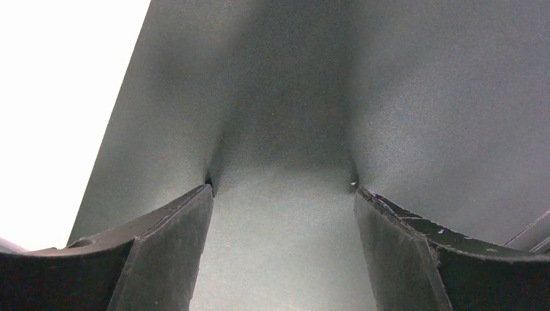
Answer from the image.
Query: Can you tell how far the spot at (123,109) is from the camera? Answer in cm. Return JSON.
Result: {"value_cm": 13.1}
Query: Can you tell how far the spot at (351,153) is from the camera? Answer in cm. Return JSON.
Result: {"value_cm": 14.4}
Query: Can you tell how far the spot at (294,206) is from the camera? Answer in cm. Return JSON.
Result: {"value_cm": 15.9}
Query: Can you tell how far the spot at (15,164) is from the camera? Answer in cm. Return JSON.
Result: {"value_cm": 14.3}
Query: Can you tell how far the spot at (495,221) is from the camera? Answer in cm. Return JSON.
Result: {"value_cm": 16.8}
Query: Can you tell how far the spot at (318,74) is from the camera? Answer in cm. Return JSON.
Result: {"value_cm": 12.5}
